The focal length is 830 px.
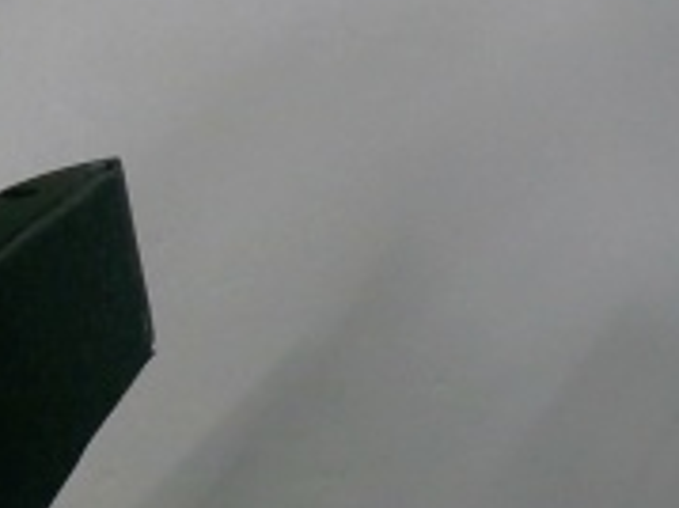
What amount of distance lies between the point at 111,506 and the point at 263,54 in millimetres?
79

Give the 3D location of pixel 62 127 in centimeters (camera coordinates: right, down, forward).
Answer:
(-4.8, -2.3, 15.4)

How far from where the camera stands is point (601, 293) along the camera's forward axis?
4.87 inches

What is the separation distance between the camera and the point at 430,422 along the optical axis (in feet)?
0.398

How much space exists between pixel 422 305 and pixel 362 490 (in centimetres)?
2.9

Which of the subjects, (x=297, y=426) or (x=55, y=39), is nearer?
(x=297, y=426)

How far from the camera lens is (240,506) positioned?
0.122 meters

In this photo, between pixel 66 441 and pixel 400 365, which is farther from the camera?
pixel 400 365

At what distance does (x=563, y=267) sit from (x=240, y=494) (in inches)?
2.30

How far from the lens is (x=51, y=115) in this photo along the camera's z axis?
155mm

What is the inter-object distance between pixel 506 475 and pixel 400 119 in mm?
62

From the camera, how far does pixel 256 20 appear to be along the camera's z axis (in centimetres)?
15.6

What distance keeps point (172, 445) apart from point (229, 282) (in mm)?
26

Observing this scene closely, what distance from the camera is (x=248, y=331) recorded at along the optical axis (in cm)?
13.2

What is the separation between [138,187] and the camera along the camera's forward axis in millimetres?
146

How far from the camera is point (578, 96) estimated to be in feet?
0.452

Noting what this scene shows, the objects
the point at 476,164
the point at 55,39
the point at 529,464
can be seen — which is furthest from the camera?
the point at 55,39

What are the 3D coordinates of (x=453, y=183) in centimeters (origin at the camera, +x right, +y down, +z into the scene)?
(1.9, -1.2, 13.6)

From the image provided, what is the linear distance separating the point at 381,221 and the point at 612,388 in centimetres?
4.5

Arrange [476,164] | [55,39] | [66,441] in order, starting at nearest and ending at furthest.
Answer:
[66,441] → [476,164] → [55,39]

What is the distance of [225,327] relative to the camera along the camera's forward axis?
5.25 inches

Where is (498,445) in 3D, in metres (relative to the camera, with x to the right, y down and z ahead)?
(0.023, 0.028, 0.118)

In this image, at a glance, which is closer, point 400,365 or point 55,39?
point 400,365
